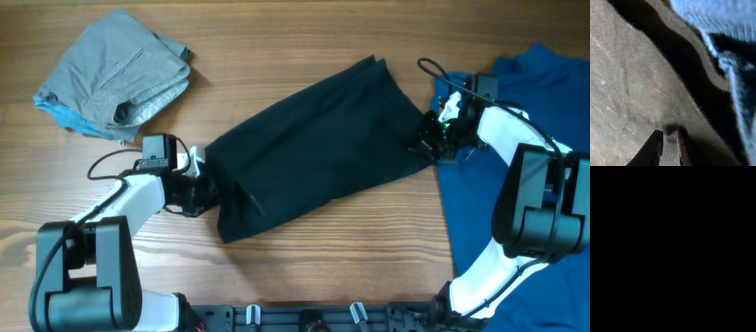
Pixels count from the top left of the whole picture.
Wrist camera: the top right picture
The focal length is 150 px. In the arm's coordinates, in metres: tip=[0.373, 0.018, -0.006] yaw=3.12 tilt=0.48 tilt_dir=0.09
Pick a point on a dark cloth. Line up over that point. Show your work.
Dark cloth: pixel (593, 82)
Going straight down, the gripper lands at: (672, 134)
Error right in the picture ~ -0.073 m
Error up in the picture ~ 0.017 m
Picture right, in the arm's axes = (cos(yaw), sin(yaw)) = (cos(3.12), sin(3.12)) = (-1.000, 0.022)
Picture up, in the arm's axes = (-sin(yaw), cos(yaw)) = (-0.022, -1.000)
Move = error right * picture right + error up * picture up = -0.073 * (-1.000, 0.022) + 0.017 * (-0.022, -1.000) = (0.073, -0.019) m
New position = tip + move = (0.373, 0.018) + (0.073, -0.019) = (0.446, -0.001) m
Distance to move = sqrt(0.073**2 + (-0.019)**2) = 0.075 m
Lined up before moving (within 0.02 m)? 0.075 >= 0.02, so no
